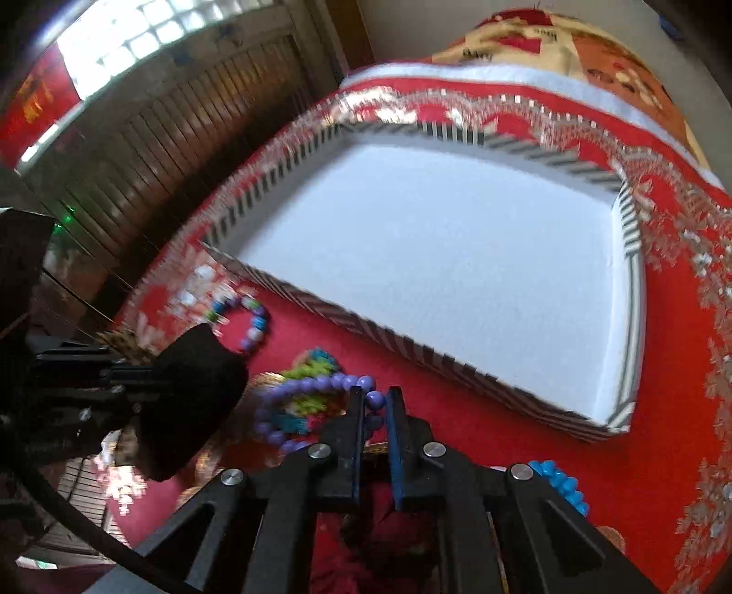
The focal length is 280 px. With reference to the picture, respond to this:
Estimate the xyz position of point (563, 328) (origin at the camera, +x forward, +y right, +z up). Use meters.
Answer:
(0.144, 0.120, -0.003)

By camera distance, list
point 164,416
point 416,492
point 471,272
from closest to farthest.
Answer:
point 416,492, point 164,416, point 471,272

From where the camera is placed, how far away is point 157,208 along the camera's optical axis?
0.374m

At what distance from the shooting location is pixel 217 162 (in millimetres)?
436

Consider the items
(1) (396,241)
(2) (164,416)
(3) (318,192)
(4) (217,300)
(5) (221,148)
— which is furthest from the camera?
(5) (221,148)

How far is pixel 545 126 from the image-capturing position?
0.752 ft

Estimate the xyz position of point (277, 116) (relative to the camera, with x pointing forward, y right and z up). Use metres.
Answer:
(0.496, -0.208, 0.479)

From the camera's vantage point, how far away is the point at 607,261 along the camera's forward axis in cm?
15.6

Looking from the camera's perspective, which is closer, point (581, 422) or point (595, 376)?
point (581, 422)

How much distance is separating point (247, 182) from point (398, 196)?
9.12 inches

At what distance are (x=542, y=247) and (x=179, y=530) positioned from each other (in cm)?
24.3

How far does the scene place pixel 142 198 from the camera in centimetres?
33.8

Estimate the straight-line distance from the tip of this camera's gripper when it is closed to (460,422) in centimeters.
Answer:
5.2

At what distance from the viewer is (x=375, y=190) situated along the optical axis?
0.244 m

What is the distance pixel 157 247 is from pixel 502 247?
1.784 feet

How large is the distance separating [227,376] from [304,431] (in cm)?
5.2

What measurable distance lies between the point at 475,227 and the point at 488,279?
51 millimetres

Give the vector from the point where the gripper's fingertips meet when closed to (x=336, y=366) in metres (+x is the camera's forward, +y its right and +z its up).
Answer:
(0.036, -0.020, 0.011)

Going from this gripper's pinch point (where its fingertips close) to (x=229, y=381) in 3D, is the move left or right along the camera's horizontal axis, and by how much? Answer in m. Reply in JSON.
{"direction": "left", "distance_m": 0.075}

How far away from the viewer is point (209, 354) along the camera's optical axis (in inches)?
5.33

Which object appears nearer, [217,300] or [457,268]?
[457,268]

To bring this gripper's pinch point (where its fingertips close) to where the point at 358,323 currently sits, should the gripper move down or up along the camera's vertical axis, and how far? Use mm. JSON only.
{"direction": "up", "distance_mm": 37}

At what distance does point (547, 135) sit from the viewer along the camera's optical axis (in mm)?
230

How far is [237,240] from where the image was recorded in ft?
0.802

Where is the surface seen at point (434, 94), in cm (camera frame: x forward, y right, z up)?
(29.3, 9.4, 32.4)

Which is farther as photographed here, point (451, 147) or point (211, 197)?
point (211, 197)

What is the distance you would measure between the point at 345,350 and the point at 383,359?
25mm
